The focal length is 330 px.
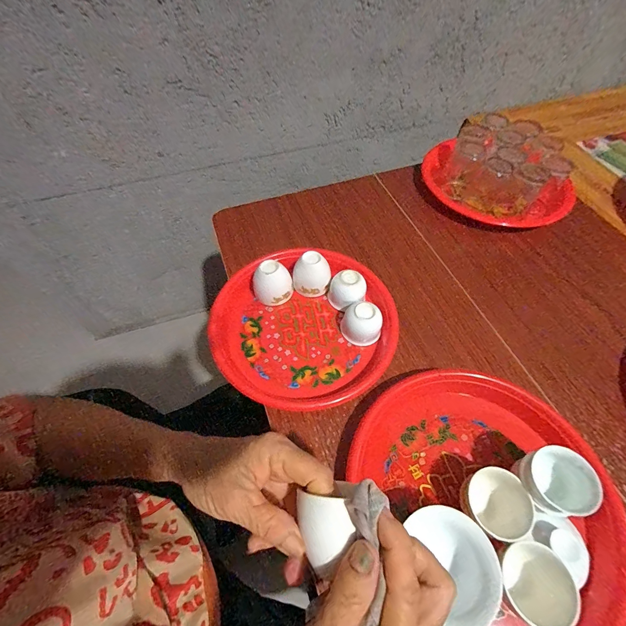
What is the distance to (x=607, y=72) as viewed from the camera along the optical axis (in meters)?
0.853

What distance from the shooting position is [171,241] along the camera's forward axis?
2.804 ft

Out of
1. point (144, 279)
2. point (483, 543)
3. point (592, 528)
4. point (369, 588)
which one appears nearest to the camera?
point (369, 588)

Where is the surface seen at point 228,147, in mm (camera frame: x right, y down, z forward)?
(-184, -360, 711)

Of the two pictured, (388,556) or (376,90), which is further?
(376,90)

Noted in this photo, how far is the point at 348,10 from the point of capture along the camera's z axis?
0.582 m

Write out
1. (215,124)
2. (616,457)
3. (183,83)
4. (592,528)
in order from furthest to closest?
(215,124) → (183,83) → (616,457) → (592,528)

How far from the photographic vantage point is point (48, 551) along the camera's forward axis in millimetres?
224

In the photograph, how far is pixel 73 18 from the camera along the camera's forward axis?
0.490 m

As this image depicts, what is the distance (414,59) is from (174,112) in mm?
506

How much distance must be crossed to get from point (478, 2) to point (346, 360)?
0.750m

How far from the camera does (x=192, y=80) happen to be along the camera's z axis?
0.596 m

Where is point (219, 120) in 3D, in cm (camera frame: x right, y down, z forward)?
(-19.0, -39.1, 66.4)

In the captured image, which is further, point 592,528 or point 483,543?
point 592,528

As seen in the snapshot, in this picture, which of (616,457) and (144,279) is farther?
(144,279)

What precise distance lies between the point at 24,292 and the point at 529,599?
1.130 m

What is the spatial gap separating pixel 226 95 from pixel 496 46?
0.601 meters

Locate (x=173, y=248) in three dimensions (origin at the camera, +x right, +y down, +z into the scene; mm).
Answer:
(-374, -172, 879)

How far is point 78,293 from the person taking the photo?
0.899m

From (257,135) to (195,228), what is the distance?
0.283m

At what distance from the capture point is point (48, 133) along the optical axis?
0.589 m

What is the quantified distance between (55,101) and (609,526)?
0.939m

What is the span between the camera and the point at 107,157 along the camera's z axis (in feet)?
2.126
